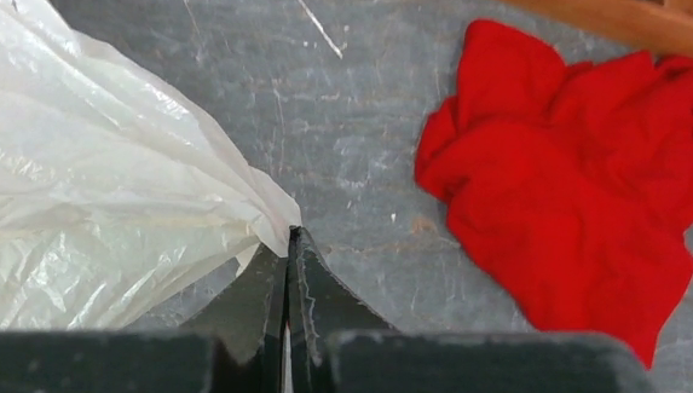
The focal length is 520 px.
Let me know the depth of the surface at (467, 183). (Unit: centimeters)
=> Around 35.7 cm.
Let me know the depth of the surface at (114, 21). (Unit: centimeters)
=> Around 33.1 cm.
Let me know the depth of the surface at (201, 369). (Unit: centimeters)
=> Around 3.3 cm.
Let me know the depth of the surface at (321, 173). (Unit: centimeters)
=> Around 35.9 cm.
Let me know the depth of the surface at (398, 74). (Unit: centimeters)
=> Around 39.1 cm.
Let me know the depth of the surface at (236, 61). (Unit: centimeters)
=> Around 35.4 cm.
